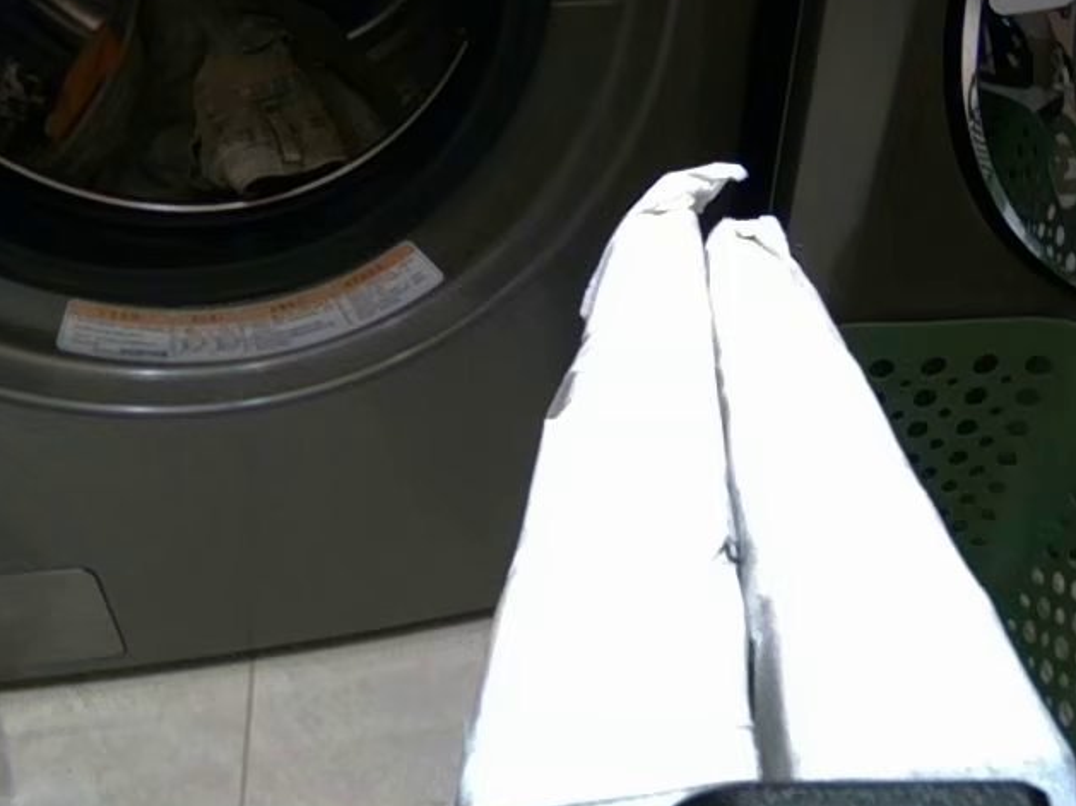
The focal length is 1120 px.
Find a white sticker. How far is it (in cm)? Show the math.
Position in the image: (154, 336)
Opposite edges: (59, 348), (442, 281)
Apparent size = √((442 - 59)² + (348 - 281)²) = 389 px
Physical size ≈ 24.4 cm
Distance from the camera = focal length × physical size / apparent size = 1120 × 24.4 / 389 = 70.3 cm
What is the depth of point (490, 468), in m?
0.820
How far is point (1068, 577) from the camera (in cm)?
83.8
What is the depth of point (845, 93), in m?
0.677
